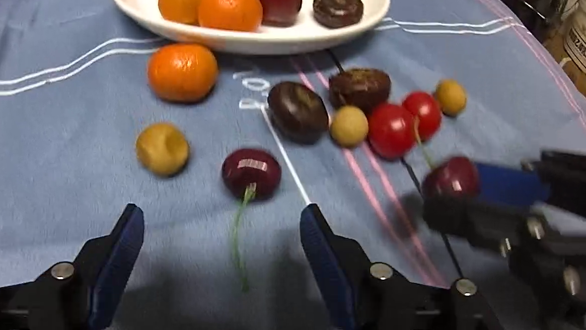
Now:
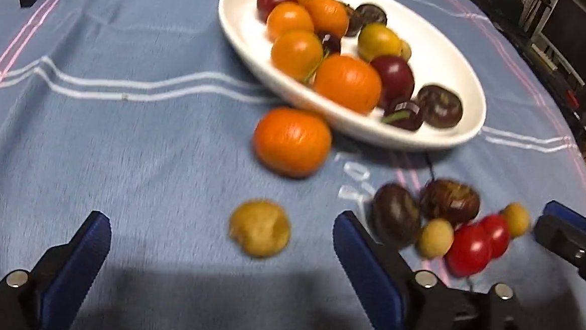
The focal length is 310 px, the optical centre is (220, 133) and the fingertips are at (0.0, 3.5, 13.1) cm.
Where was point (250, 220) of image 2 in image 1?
[146, 141]
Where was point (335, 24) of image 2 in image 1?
out of view
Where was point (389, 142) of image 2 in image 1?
[278, 49]
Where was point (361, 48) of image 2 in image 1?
out of view
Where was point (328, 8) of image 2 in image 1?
out of view
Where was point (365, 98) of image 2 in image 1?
[242, 15]
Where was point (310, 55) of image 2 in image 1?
out of view
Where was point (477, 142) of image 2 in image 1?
[393, 34]
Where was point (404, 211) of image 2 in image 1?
[298, 103]
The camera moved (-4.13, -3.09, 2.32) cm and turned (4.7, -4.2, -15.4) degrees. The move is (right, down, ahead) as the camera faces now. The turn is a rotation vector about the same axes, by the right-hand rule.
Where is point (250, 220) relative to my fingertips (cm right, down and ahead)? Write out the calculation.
In image 1: (146, 141)
Lens distortion: small
Without the rotation = (146, 141) rotated by (-4.7, 4.2, 15.4) degrees = (166, 149)
Disparity in x = 166 − 250 = -84 px
Pixels from centre = 166 − 220 = -54 px
Depth = (focal length × move right − pixels from centre × move ahead) / disparity = (310 × (-4.13) − (-54) × 2.32) / (-84) = (-1280.3 − (-125.28)) / (-84) = -1155.02 / (-84) = 13.8 cm
Right of the camera = (x − centre x) × depth / focal length = (250 − 220) × 13.8 / 310 = 1.3 cm
Down from the camera = (y − centre y) × depth / focal length = (220 − 133) × 13.8 / 310 = 3.9 cm
From the fingertips = (right, down, depth) − fingertips = (1.3, 3.9, 13.8) − (0.0, 3.5, 13.1) = (1.3, 0.4, 0.7) cm
Between the fingers? maybe
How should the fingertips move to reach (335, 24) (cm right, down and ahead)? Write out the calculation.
In image 1: out of view, so can't triangulate
Estimated depth ≈ 23.3 cm
Right of the camera ≈ 9.5 cm
Down from the camera ≈ -9.0 cm
From the fingertips = (right, down, depth) − fingertips = (9.5, -9.0, 23.3) − (0.0, 3.5, 13.1) = (9.5, -12.5, 10.2) cm
Between the fingers? no
